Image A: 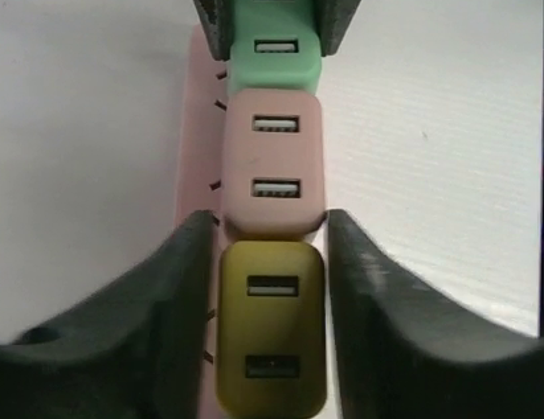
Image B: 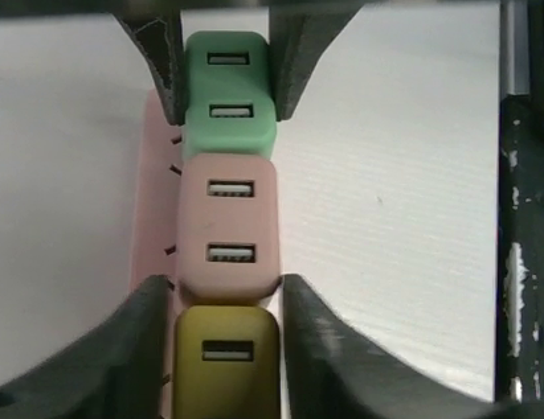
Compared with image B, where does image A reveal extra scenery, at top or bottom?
bottom
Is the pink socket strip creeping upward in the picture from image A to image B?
no
